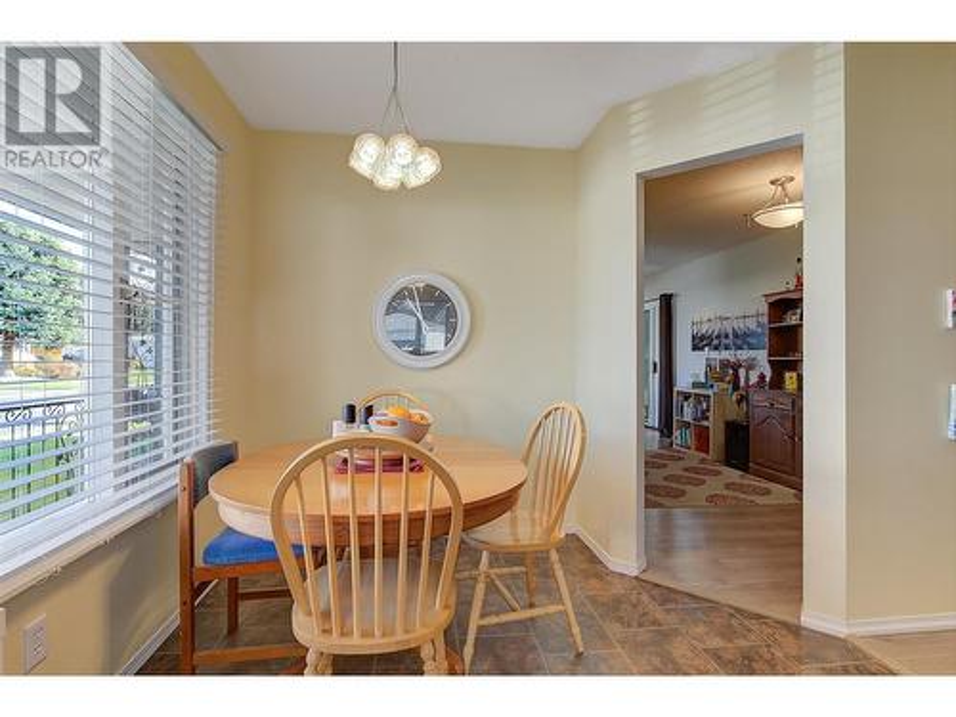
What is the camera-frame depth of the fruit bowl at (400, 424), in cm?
170.0
